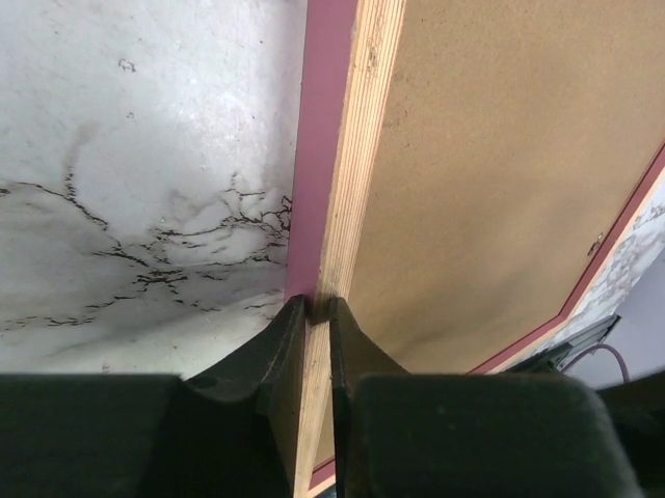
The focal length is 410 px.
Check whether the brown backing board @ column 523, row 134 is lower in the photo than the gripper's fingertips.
no
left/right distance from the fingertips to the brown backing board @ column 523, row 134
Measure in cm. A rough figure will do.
9 centimetres to the right
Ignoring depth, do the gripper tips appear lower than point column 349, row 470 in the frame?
no
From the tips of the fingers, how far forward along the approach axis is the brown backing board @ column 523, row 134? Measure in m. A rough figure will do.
0.08 metres
